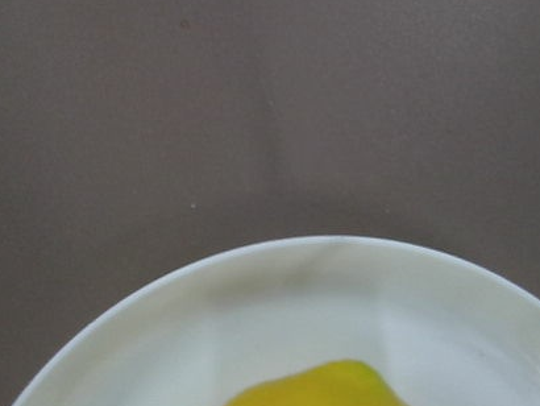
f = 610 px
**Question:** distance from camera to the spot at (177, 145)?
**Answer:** roughly 17.2 centimeters

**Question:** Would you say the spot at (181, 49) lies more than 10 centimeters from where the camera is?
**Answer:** yes

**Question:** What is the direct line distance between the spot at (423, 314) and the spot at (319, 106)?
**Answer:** roughly 6.5 centimeters

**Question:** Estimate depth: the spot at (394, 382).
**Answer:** roughly 15.7 centimeters

